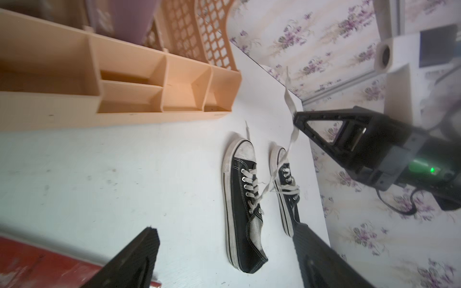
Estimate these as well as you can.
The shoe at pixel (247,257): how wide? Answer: 72 mm.
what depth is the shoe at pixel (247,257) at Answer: 311 mm.
